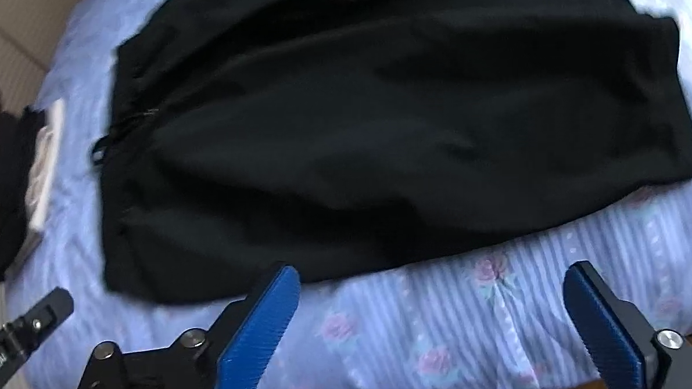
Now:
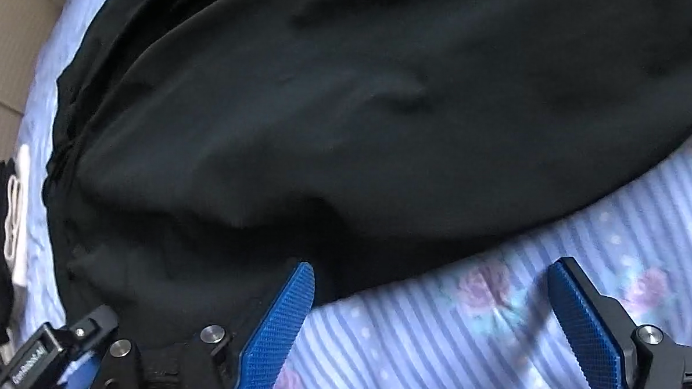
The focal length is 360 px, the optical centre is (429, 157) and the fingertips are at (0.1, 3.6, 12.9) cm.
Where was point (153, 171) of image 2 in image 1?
[252, 159]
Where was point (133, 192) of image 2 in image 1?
[230, 171]
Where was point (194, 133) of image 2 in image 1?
[296, 136]
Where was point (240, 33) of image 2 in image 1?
[333, 68]
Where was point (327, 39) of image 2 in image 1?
[406, 92]
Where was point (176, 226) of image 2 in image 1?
[273, 204]
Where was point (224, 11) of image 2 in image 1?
[317, 47]
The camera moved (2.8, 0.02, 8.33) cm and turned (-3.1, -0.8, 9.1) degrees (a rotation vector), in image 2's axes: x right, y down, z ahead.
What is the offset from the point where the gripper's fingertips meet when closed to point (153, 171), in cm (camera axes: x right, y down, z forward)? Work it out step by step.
Same point in image 1: (252, 159)
Lens distortion: too large to triangulate
Depth by eye ≈ 13.7 cm
Right of the camera ≈ -13.5 cm
Down from the camera ≈ 0.7 cm
From the fingertips = (right, down, depth) - fingertips = (-13.5, 0.7, 13.7) - (0.1, 3.6, 12.9) = (-13.6, -2.9, 0.8) cm
Would the fingertips close on that exact spot? no
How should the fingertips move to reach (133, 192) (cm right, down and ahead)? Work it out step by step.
Same point in image 1: (230, 171)
Lens distortion: too large to triangulate
Depth by eye ≈ 13.5 cm
Right of the camera ≈ -15.0 cm
Down from the camera ≈ 1.8 cm
From the fingertips = (right, down, depth) - fingertips = (-15.0, 1.8, 13.5) - (0.1, 3.6, 12.9) = (-15.1, -1.8, 0.6) cm
Would the fingertips close on that exact spot? no
